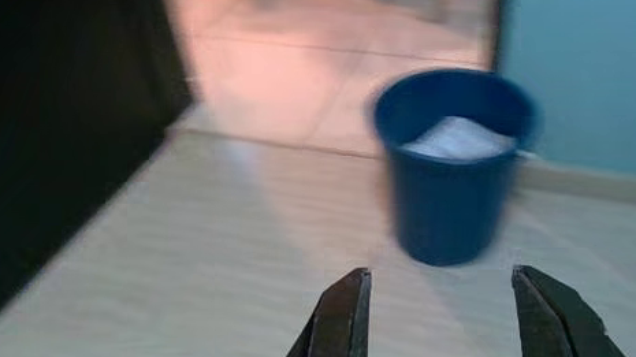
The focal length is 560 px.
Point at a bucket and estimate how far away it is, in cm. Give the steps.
Location: (453, 170)
Edge pixels: (392, 178), (518, 152)
Span in pixels = sqrt((518 - 392)^2 + (178 - 152)^2) = 129 px
Real span: about 20.1 cm
Depth = focal length * real span / span in pixels = 560 * 20.1 / 129 = 87.3 cm
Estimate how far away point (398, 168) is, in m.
0.887
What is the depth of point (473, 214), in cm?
92.5
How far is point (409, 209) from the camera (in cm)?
94.5
